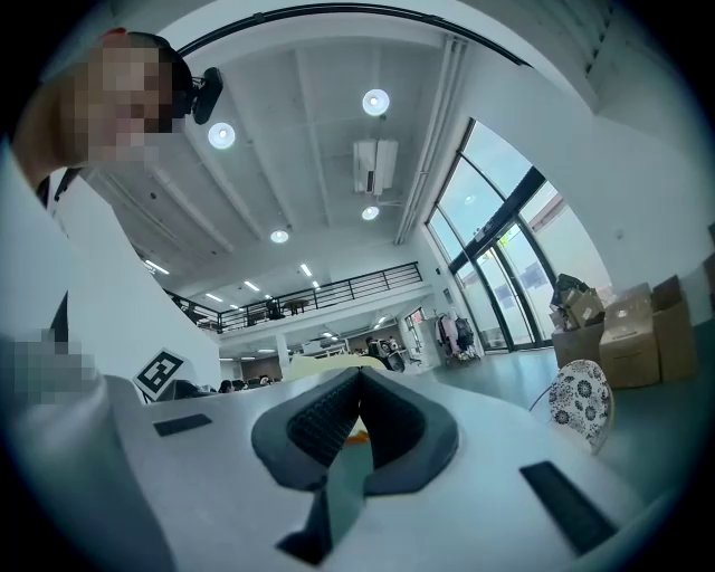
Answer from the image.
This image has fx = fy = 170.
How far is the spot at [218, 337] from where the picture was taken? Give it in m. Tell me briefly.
The spot at [218, 337] sits 4.742 meters from the camera.
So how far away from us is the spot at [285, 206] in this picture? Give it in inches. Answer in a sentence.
In camera coordinates, the spot at [285, 206] has a depth of 192.6 inches.
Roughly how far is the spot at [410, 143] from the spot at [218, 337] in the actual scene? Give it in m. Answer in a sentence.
The actual distance between the spot at [410, 143] and the spot at [218, 337] is close to 8.703 meters.
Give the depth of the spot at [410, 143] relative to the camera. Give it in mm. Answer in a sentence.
Along the camera's viewing axis, the spot at [410, 143] is 3808 millimeters out.
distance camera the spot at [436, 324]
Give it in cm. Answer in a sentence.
The camera is separated from the spot at [436, 324] by 456.5 centimeters.
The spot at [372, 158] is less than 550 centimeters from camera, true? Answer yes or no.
yes
